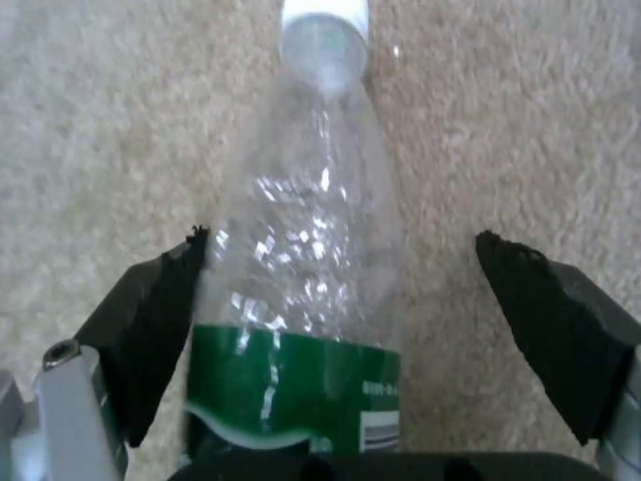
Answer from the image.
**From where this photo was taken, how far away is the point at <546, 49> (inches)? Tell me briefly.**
The distance between the lens and the point at <546, 49> is 5.4 inches.

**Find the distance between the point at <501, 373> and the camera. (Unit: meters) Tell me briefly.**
The point at <501, 373> lies at roughly 0.126 meters from the camera.

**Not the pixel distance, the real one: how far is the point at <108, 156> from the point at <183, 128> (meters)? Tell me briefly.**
The point at <108, 156> and the point at <183, 128> are 0.042 meters apart.

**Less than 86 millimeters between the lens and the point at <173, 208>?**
No

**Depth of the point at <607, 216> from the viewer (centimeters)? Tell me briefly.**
The camera sees the point at <607, 216> at a depth of 12.2 centimeters.

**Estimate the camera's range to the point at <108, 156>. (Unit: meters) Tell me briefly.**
The estimated depth of the point at <108, 156> from the camera is 0.164 meters.

